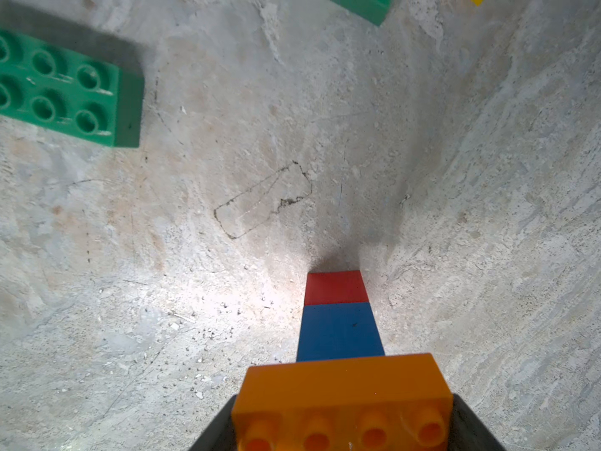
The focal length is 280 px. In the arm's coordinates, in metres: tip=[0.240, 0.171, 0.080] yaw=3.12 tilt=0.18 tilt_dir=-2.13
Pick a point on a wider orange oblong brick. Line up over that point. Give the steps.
Wider orange oblong brick: pixel (344, 385)
Where the gripper would land: (342, 411)
Offset right in the picture: about 0.000 m
Offset up in the picture: about 0.015 m
Picture right, in the arm's axes = (cos(yaw), sin(yaw)) = (cos(3.12), sin(3.12)) = (-1.000, 0.022)
Picture up, in the arm's axes = (-sin(yaw), cos(yaw)) = (-0.022, -1.000)
Move = offset right * picture right + offset up * picture up = 0.000 * (-1.000, 0.022) + 0.015 * (-0.022, -1.000) = (0.000, -0.015) m
Goal = tip + move = (0.240, 0.171) + (0.000, -0.015) = (0.240, 0.156) m
Length of the move = sqrt(0.000^2 + (-0.015)^2) = 0.015 m
Lined up already (within 0.02 m)? 0.015 < 0.02, so yes
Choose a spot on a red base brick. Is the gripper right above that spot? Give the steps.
Red base brick: pixel (336, 286)
Where the gripper would land: (342, 411)
Offset right in the picture: about 0.003 m
Offset up in the picture: about 0.013 m
Picture right, in the arm's axes = (cos(yaw), sin(yaw)) = (cos(3.12), sin(3.12)) = (-1.000, 0.022)
Picture up, in the arm's axes = (-sin(yaw), cos(yaw)) = (-0.022, -1.000)
Move = offset right * picture right + offset up * picture up = 0.003 * (-1.000, 0.022) + 0.013 * (-0.022, -1.000) = (-0.003, -0.013) m
Goal = tip + move = (0.240, 0.171) + (-0.003, -0.013) = (0.237, 0.158) m
Length of the move = sqrt((-0.003)^2 + (-0.013)^2) = 0.013 m
Lined up (within 0.02 m)? 0.013 < 0.02, so yes
